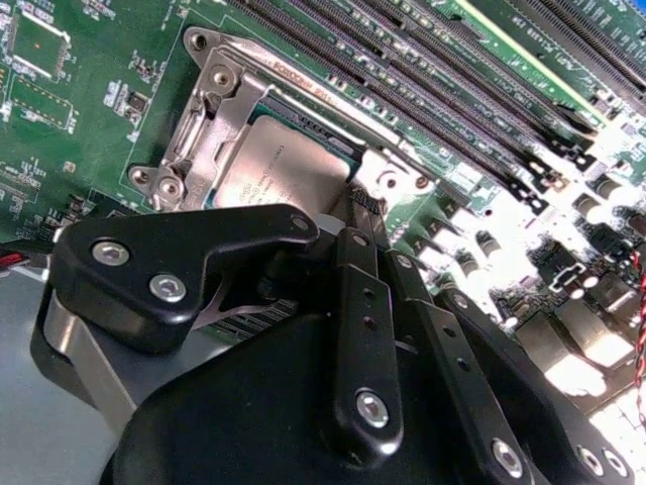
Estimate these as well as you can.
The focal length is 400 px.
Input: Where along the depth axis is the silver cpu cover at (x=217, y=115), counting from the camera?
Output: The distance between the camera and the silver cpu cover at (x=217, y=115) comes out to 13.7 cm.
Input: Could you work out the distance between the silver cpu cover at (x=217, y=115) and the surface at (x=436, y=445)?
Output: Measured in 3D, the distance from the silver cpu cover at (x=217, y=115) to the surface at (x=436, y=445) is 11.8 cm.
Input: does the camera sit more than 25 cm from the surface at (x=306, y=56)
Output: no
